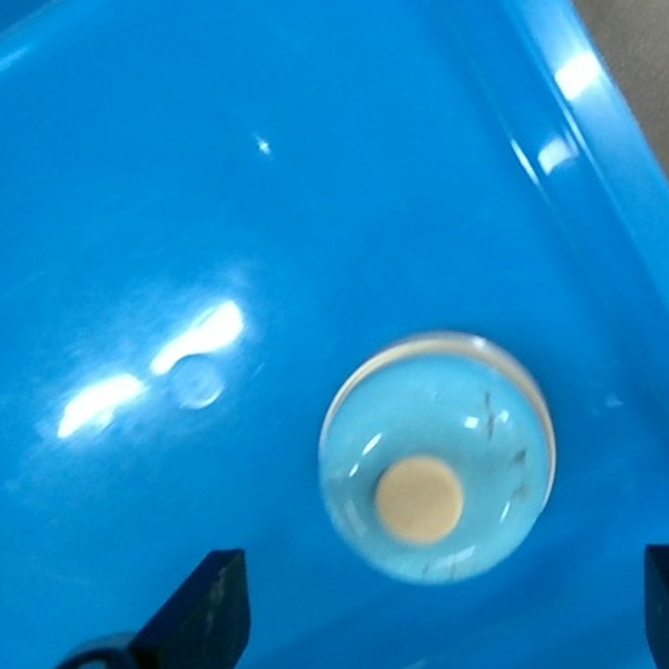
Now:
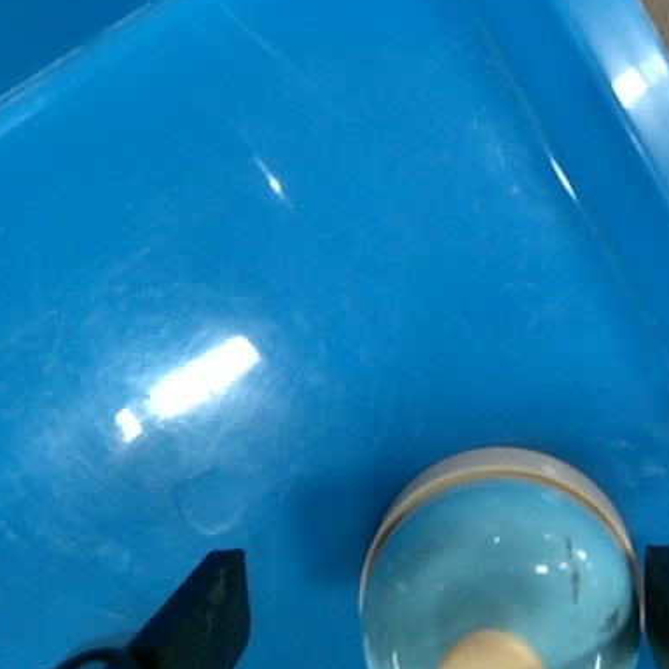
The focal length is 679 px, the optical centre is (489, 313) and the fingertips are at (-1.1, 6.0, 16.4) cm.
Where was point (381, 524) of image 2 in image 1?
[342, 385]
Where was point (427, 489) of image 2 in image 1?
[378, 359]
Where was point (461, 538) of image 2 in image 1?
[402, 392]
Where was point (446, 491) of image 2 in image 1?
[393, 361]
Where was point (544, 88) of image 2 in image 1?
[498, 68]
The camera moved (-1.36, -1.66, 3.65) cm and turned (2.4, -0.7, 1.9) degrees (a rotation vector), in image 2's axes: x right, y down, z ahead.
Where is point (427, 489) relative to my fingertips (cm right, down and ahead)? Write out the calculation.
Match in image 1: (378, 359)
Lens distortion: small
Corrected for the turn = (378, 359) rotated by (-2.4, 0.7, -1.9) degrees = (388, 391)
Parallax in y = 391 - 489 = -98 px
Pixels from centre = 391 - 313 = 78 px
Depth = (focal length * move down - pixels from centre * move ahead) / parallax = (679 * (-1.66) - 78 * 3.65) / (-98) = (-1127.14 - 284.7) / (-98) = -1411.84 / (-98) = 14.4 cm
Right of the camera = (x - centre x) * depth / focal length = (427 - 489) * 14.4 / 679 = -1.3 cm
Down from the camera = (y - centre y) * depth / focal length = (489 - 313) * 14.4 / 679 = 3.7 cm
From the fingertips = (right, down, depth) - fingertips = (-1.3, 3.7, 14.4) - (-1.1, 6.0, 16.4) = (-0.2, -2.3, -2.0) cm
Between the fingers? no
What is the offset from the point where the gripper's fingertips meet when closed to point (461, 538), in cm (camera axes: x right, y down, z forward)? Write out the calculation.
Match in image 1: (402, 392)
Lens distortion: small
Corrected for the turn = (402, 392) rotated by (-2.4, 0.7, -1.9) degrees = (413, 424)
Parallax in y = 424 - 538 = -114 px
Pixels from centre = 424 - 313 = 111 px
Depth = (focal length * move down - pixels from centre * move ahead) / parallax = (679 * (-1.66) - 111 * 3.65) / (-114) = (-1127.14 - 405.15) / (-114) = -1532.29 / (-114) = 13.4 cm
Right of the camera = (x - centre x) * depth / focal length = (461 - 489) * 13.4 / 679 = -0.6 cm
Down from the camera = (y - centre y) * depth / focal length = (538 - 313) * 13.4 / 679 = 4.4 cm
From the fingertips = (right, down, depth) - fingertips = (-0.6, 4.4, 13.4) - (-1.1, 6.0, 16.4) = (0.5, -1.6, -3.0) cm
Between the fingers? no
